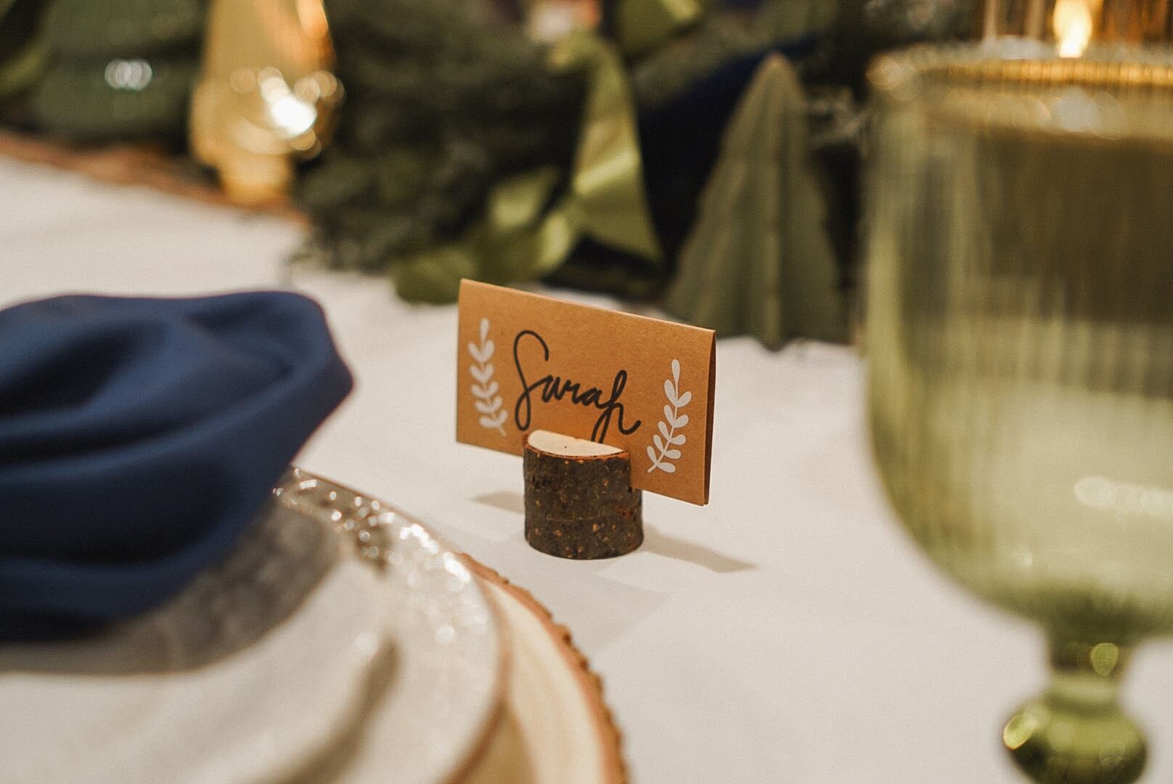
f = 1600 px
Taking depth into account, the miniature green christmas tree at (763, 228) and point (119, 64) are sixty-one centimetres apart.
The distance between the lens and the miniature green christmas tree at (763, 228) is eighty-two centimetres.
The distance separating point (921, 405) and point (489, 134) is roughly fifty-five centimetres.
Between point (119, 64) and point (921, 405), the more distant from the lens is point (119, 64).
